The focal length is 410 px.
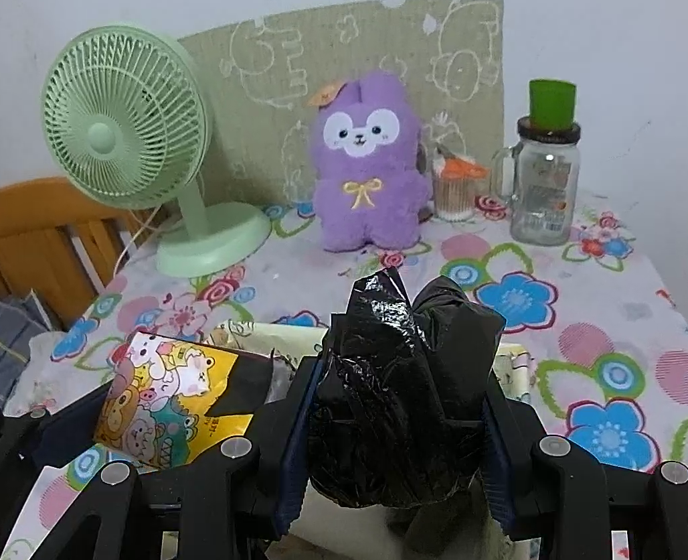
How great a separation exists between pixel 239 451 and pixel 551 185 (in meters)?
0.406

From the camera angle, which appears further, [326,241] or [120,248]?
[120,248]

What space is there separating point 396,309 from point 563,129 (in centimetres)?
37.1

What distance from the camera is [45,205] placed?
2.194 feet

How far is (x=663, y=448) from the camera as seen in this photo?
212 millimetres

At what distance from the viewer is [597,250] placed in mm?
407

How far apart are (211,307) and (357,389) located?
0.381 meters

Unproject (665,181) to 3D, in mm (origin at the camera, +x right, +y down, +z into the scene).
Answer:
(485, -149, 474)

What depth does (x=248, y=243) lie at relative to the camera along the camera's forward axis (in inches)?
20.43

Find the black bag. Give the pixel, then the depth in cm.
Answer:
(401, 408), 8.5 cm

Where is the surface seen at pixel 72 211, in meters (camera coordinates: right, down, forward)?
(-0.532, -0.124, 0.667)

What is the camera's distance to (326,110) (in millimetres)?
470

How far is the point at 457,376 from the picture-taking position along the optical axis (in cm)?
9.0

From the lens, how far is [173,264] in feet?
1.657

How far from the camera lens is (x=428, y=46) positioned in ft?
1.474

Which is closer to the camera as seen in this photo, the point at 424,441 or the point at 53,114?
the point at 424,441

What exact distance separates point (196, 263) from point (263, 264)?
8.9cm

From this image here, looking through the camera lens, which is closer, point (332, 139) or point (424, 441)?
point (424, 441)
